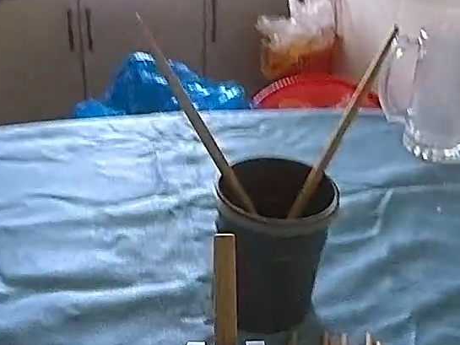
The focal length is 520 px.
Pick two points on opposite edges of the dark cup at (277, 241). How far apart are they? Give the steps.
True span ≈ 12.3 cm
Edge pixels: (277, 159), (277, 332)
Span in the image = 332 − 159 = 173 px
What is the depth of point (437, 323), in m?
0.376
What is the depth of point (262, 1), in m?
1.444
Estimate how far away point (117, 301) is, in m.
0.383
